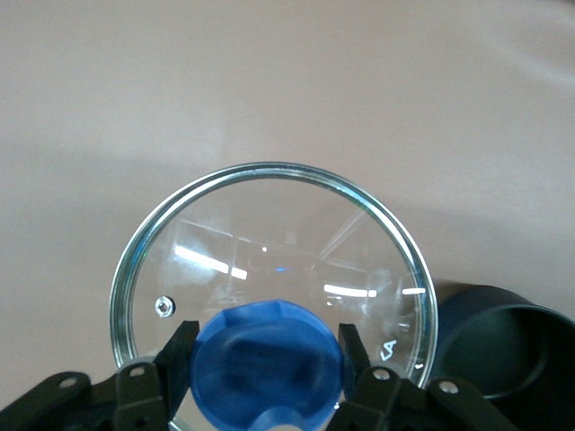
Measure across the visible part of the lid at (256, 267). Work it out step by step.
Physical size ~ 16.1 cm
Edges: (120, 259), (430, 279)
Apparent size = sqrt((430 - 120)**2 + (279 - 259)**2) = 311 px
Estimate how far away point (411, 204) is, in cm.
44.0
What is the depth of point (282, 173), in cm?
18.2
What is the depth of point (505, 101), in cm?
41.8
